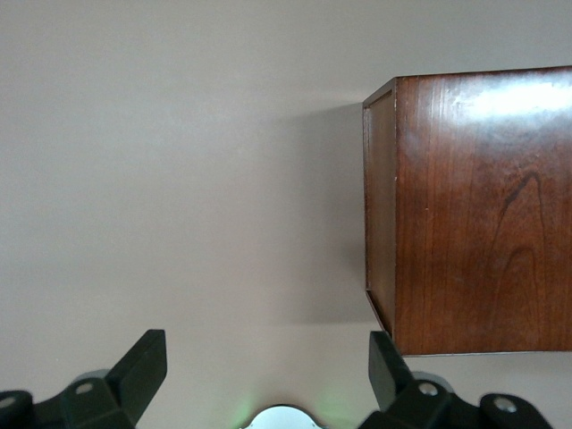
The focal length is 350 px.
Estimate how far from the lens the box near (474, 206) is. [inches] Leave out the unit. 15.9
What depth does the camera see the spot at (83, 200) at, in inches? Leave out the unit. 25.1
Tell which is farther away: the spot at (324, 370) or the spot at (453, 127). spot at (324, 370)
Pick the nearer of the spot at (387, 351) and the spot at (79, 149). spot at (387, 351)
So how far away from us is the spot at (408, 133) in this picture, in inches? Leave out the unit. 15.4
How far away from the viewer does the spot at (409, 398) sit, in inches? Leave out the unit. 3.9
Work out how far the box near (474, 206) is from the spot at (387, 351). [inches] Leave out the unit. 13.2
